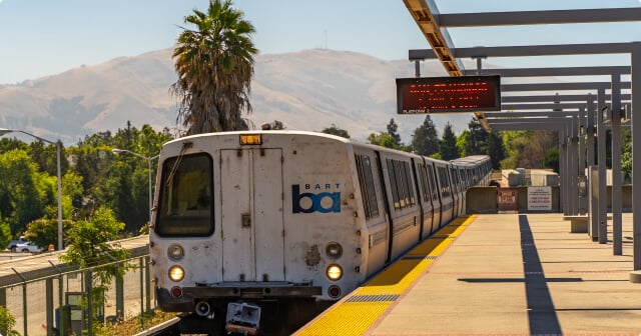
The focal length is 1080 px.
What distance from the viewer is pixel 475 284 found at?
52.3ft

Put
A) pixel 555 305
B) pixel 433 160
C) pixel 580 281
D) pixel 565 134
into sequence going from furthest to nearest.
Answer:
pixel 565 134
pixel 433 160
pixel 580 281
pixel 555 305

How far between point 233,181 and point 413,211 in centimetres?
854

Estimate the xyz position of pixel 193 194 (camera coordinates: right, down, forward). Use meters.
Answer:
(-1.75, 0.37, 14.88)

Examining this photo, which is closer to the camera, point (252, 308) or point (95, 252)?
point (252, 308)

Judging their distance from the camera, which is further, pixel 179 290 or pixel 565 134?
pixel 565 134

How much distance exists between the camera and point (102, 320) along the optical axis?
68.9ft

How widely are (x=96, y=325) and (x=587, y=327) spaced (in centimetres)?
1154

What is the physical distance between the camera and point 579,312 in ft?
41.5

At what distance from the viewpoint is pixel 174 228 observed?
14.9 m

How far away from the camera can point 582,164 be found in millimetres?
37938

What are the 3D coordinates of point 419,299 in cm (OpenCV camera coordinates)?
(127, 169, 1388)

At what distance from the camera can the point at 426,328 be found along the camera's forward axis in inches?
448

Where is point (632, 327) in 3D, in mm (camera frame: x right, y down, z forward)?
(3238, 1658, 11203)

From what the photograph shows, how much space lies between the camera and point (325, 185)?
14703mm

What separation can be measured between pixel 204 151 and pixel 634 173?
7817 millimetres

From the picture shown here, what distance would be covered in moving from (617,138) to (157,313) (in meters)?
10.3

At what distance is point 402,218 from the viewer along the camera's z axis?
20.1 meters

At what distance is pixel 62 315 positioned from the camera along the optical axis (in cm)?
1886

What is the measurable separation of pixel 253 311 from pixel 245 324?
203 millimetres

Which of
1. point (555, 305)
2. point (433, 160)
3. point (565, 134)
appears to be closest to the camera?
point (555, 305)

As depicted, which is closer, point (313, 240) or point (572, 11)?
point (313, 240)

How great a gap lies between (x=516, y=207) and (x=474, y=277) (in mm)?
37443
